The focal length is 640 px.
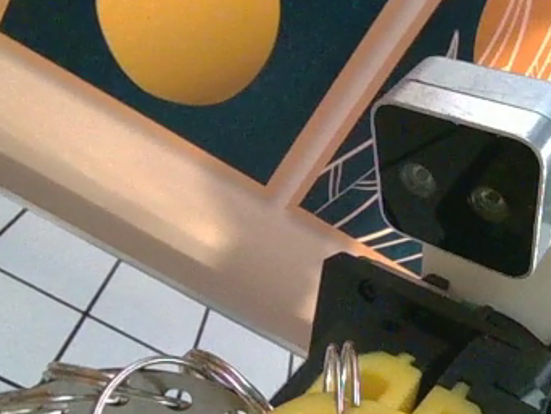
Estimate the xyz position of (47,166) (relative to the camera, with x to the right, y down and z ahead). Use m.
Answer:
(-0.242, -0.043, 0.703)

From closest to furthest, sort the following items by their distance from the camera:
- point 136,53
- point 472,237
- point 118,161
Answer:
point 472,237, point 136,53, point 118,161

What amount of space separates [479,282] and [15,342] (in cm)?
41.9

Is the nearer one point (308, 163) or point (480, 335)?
point (480, 335)

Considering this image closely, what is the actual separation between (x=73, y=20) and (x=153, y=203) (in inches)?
8.06

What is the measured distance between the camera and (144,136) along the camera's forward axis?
2.229 feet

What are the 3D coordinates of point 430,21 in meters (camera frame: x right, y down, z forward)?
(0.151, -0.179, 0.604)

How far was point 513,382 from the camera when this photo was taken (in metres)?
0.14

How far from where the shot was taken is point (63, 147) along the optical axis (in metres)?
0.69

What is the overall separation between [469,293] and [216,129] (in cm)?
51.9

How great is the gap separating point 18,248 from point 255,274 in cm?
26.1

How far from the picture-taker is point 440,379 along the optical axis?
0.474ft

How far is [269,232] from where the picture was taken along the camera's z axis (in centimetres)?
71.6

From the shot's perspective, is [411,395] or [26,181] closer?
[411,395]

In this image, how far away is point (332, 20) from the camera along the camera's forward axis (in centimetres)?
61.3

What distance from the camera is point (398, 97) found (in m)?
0.14

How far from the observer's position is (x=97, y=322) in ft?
1.84

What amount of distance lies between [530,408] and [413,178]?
58 mm

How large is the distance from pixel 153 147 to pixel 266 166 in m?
0.12

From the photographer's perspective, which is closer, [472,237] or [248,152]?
[472,237]

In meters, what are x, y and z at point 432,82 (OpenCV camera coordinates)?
(0.036, -0.028, 0.142)

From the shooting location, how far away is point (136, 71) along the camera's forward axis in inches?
25.72

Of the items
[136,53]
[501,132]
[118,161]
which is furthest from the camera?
[118,161]
